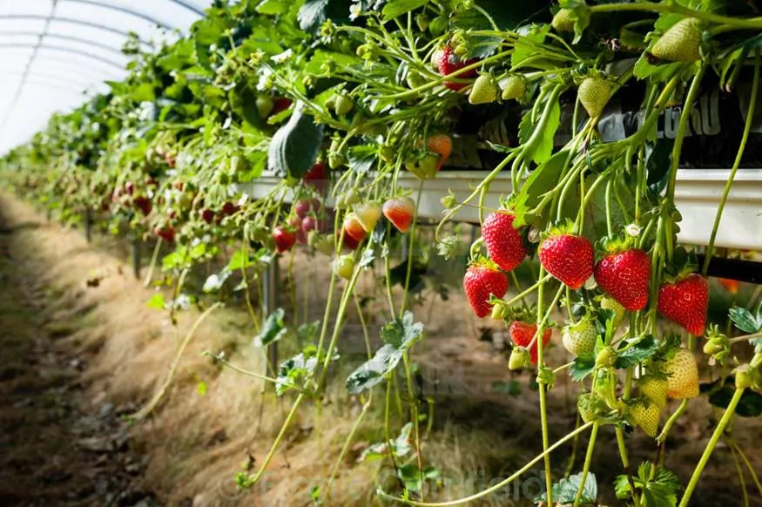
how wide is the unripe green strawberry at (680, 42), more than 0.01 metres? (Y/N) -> Y.
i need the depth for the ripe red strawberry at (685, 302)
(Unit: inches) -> 25.9 inches.
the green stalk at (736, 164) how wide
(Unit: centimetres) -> 0.3 centimetres.
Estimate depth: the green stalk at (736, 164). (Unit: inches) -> 26.1 inches.
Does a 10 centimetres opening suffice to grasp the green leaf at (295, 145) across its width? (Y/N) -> Y.
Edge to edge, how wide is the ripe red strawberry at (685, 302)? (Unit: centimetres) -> 3.3 centimetres.
